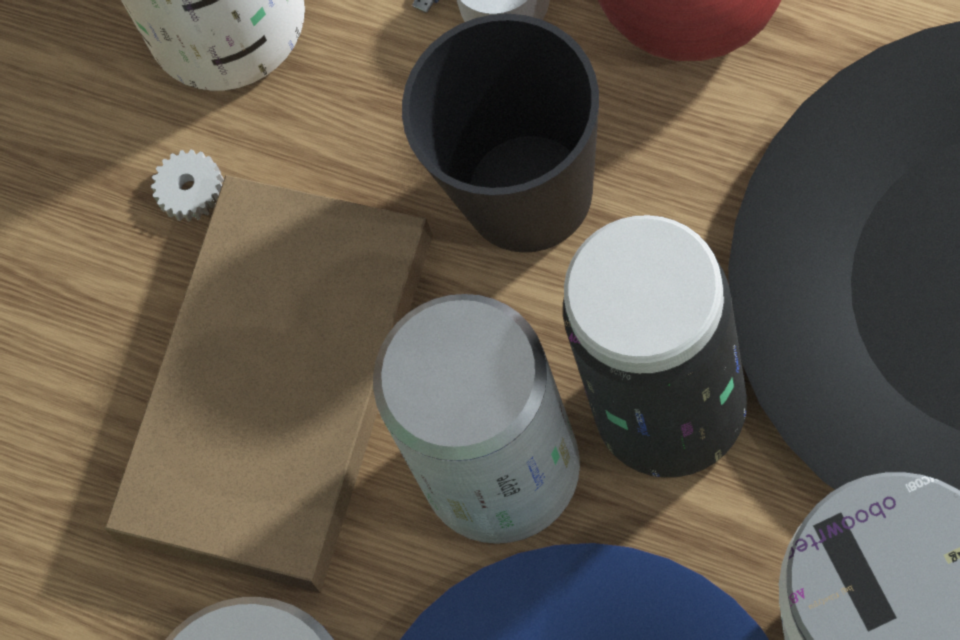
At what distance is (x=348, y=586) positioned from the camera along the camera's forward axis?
1106 mm

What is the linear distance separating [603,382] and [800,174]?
6.92 inches

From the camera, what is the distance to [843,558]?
0.96 m

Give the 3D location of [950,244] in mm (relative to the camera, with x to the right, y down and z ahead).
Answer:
(196, -31, 1117)

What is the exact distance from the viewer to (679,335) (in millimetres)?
974

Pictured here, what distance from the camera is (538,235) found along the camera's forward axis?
1123 millimetres

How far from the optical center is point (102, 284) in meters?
1.17

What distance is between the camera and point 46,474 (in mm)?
1143

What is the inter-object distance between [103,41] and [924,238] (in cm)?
37.9

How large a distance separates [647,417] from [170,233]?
260 millimetres

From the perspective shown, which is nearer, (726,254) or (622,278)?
(622,278)

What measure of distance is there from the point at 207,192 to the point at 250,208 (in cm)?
2.9

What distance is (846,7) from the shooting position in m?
1.17

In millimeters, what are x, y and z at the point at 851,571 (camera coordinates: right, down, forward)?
(133, 90, 960)

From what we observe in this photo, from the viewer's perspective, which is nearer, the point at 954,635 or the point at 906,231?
the point at 954,635

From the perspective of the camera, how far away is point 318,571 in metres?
1.09
